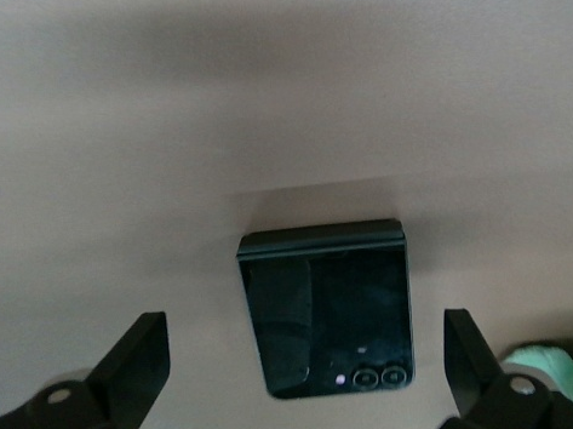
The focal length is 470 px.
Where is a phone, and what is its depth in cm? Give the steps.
Pixel: (326, 307)
Endpoints: (251, 317), (408, 302)
Size in the image = √((408 - 251)² + (317 - 302)²) = 158 px
Physical size ≈ 7.1 cm
Depth = focal length × physical size / size in the image = 470 × 7.1 / 158 = 21.1 cm
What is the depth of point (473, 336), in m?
0.128
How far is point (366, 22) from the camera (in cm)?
18.2
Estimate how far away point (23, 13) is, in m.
0.179
